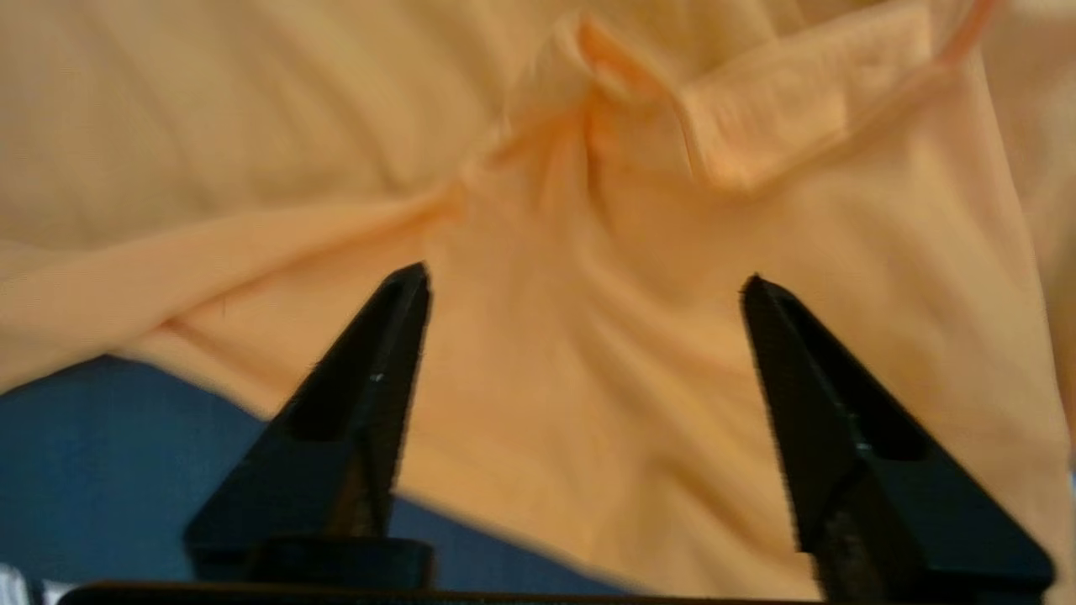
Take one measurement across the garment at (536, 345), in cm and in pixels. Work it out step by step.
Real size ≈ 16.5 cm
Edge pixels: (536, 55), (536, 547)
Apparent size = 547 - 55 = 492 px
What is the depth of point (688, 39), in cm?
17.0
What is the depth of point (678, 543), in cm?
17.9
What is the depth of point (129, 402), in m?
0.243
